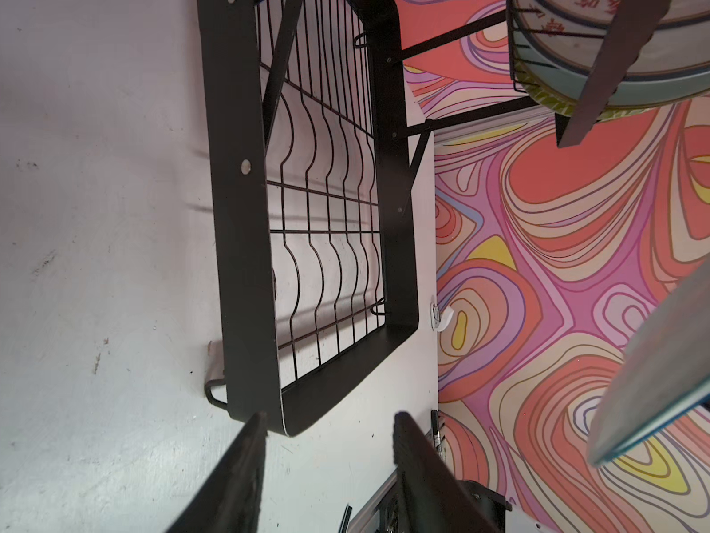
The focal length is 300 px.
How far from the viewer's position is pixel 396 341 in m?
0.364

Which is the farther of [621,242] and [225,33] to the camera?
[621,242]

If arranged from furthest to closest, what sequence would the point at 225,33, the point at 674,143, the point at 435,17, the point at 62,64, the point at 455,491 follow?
the point at 674,143, the point at 435,17, the point at 225,33, the point at 62,64, the point at 455,491

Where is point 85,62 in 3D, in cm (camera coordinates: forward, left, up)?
(14.8, 14.6, 10.3)

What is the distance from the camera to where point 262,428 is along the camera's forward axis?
87mm

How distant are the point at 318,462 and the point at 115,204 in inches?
11.74

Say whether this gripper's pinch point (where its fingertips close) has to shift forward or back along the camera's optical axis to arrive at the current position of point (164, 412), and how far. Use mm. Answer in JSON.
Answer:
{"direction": "forward", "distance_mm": 86}

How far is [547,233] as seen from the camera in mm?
749

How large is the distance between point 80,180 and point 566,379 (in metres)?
0.865

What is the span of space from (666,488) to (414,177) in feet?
2.422

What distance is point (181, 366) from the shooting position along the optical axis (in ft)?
0.626

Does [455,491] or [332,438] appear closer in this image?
[455,491]

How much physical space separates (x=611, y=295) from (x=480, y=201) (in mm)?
336

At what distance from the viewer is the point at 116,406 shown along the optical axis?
158mm

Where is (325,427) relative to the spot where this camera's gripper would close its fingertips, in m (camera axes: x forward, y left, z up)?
(0.240, 0.025, -0.119)

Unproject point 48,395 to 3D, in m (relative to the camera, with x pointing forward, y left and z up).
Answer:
(0.133, 0.149, -0.058)

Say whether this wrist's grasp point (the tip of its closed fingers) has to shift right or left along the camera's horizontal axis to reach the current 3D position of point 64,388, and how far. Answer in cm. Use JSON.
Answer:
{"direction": "left", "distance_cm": 13.7}

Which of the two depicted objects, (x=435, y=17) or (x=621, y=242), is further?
(x=621, y=242)

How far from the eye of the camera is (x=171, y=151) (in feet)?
0.619

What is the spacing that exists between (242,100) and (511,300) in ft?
2.512

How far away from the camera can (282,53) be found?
0.162 meters

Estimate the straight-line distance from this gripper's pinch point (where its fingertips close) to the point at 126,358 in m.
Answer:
0.141

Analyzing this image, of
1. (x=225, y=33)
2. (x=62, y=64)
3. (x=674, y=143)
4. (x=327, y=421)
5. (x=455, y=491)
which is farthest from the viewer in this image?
(x=674, y=143)

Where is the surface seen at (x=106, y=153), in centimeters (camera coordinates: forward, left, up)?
(15.6, 14.0, 6.0)

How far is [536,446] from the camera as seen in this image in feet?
2.325

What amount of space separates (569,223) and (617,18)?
0.711 metres

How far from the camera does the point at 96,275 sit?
0.495 ft
